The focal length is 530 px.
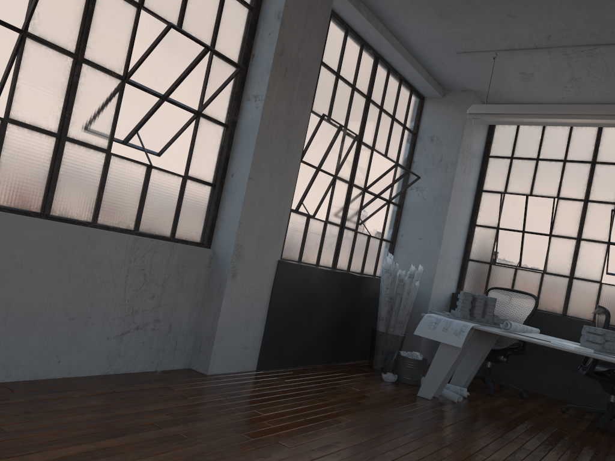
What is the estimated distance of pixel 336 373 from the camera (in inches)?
188

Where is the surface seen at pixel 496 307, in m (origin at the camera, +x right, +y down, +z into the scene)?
(2.09, 0.68, 5.89)

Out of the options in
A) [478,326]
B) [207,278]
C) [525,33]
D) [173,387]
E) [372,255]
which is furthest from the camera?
[372,255]

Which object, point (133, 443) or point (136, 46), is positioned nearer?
point (133, 443)

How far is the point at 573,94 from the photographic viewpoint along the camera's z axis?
5.73 meters

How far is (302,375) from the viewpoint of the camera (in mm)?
4421

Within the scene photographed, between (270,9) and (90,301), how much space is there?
2.45 m

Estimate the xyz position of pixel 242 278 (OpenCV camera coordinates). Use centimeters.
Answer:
(-48, 24, 396)

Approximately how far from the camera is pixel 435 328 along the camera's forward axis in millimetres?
4383

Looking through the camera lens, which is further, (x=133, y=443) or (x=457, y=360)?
(x=457, y=360)

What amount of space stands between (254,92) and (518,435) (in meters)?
3.18

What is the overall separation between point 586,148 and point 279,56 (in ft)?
13.6

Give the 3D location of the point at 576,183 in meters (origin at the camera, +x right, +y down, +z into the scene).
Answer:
(3.14, -0.72, 6.21)

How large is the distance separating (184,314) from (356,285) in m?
2.07

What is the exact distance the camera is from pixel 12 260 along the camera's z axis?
109 inches

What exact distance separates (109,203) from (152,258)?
0.45 metres

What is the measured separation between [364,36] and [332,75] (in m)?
0.59

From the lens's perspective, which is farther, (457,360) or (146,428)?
(457,360)

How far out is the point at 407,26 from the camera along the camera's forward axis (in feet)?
16.2

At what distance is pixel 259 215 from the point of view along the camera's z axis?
4.01m

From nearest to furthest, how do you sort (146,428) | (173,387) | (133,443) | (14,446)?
(14,446), (133,443), (146,428), (173,387)

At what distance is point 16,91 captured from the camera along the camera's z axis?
8.93 feet

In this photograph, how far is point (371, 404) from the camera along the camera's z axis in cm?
395
